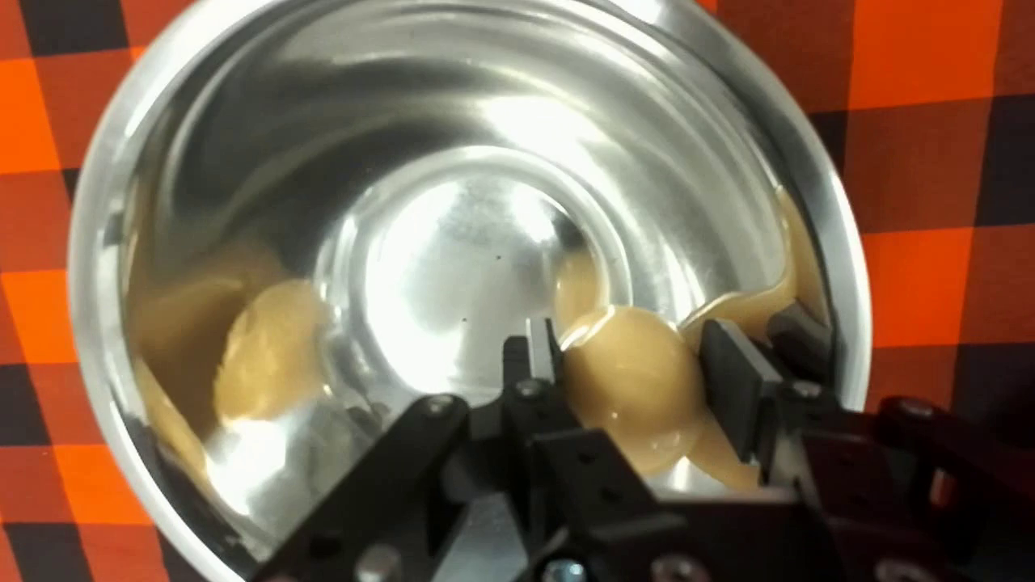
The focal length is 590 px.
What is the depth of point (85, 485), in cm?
27.1
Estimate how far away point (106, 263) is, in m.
0.154
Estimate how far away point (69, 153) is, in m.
0.230
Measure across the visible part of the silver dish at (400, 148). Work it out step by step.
Real size ≈ 18.7 cm
Edge pixels: (74, 329), (809, 127)
Apparent size = √((809 − 74)² + (329 − 127)²) = 762 px
